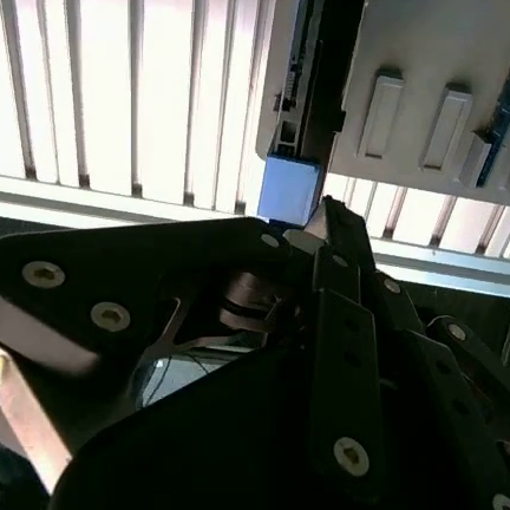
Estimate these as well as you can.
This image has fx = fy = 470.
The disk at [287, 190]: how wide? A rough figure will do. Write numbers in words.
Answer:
Two centimetres
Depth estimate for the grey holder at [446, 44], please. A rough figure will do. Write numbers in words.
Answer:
Twenty-nine centimetres
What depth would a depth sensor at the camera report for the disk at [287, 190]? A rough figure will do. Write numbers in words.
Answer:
Nineteen centimetres
